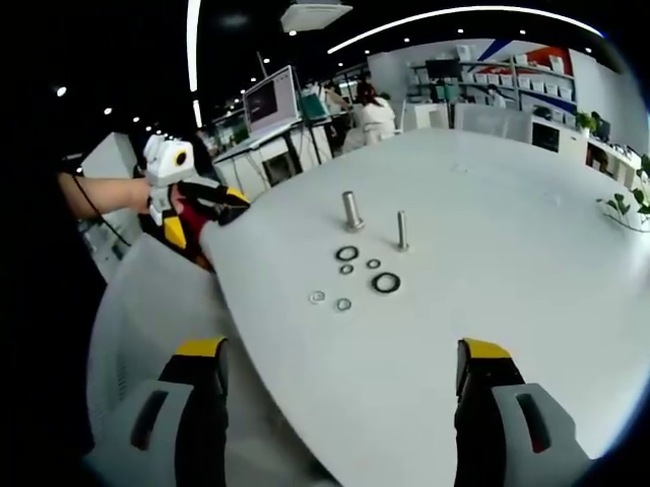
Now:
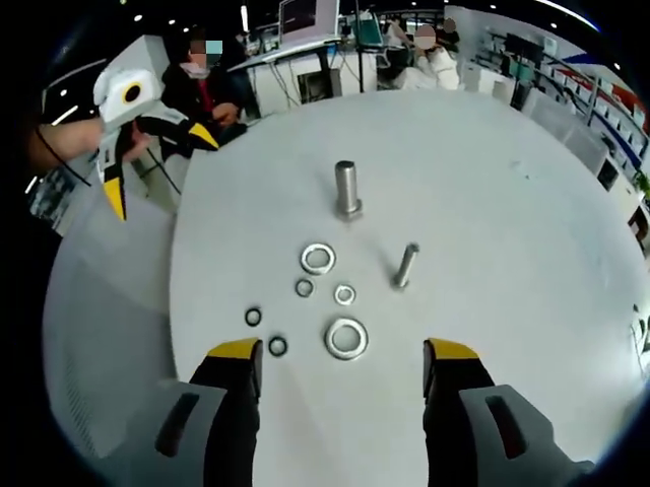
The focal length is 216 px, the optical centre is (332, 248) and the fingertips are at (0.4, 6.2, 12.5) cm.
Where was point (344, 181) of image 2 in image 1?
[349, 204]
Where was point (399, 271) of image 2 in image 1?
[400, 238]
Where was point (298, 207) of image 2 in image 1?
[319, 232]
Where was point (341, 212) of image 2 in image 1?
[351, 227]
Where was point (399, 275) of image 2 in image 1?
[401, 240]
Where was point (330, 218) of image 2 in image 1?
[344, 233]
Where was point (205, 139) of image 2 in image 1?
[240, 197]
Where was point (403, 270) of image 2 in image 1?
[401, 232]
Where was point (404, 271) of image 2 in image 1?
[402, 232]
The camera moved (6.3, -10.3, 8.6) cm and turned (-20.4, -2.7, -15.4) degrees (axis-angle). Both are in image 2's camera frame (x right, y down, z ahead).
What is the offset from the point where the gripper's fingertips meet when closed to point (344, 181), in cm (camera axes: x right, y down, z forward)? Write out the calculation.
Match in image 1: (349, 204)
Lens distortion: small
Corrected for the turn = (349, 204) rotated by (20.4, 2.7, 15.4) degrees = (387, 123)
Shift in y = 123 − 181 = -58 px
Pixels from centre = 123 − 248 = -125 px
Depth = (focal length × move down − pixels from centre × move ahead) / shift = (216 × (-10.3) − (-125) × 8.6) / (-58) = (-2224.8 − (-1075)) / (-58) = -1149.8 / (-58) = 19.8 cm
Right of the camera ≈ 1.2 cm
Down from the camera ≈ -6.4 cm
Offset = (right, down, depth) − fingertips = (1.2, -6.4, 19.8) − (0.4, 6.2, 12.5) = (0.8, -12.6, 7.3) cm
Between the fingers? no
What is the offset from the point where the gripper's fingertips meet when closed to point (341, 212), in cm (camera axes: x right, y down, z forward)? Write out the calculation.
Match in image 1: (351, 227)
Lens distortion: small
Corrected for the turn = (351, 227) rotated by (20.4, 2.7, 15.4) degrees = (380, 152)
Shift in y = 152 − 212 = -60 px
Pixels from centre = 152 − 248 = -96 px
Depth = (focal length × move down − pixels from centre × move ahead) / shift = (216 × (-10.3) − (-96) × 8.6) / (-60) = (-2224.8 − (-825.6)) / (-60) = -1399.2 / (-60) = 23.3 cm
Right of the camera = (x − centre x) × depth / focal length = (341 − 332) × 23.3 / 216 = 1.0 cm
Down from the camera = (y − centre y) × depth / focal length = (212 − 248) × 23.3 / 216 = -3.9 cm
Offset = (right, down, depth) − fingertips = (1.0, -3.9, 23.3) − (0.4, 6.2, 12.5) = (0.6, -10.1, 10.8) cm
Between the fingers? no
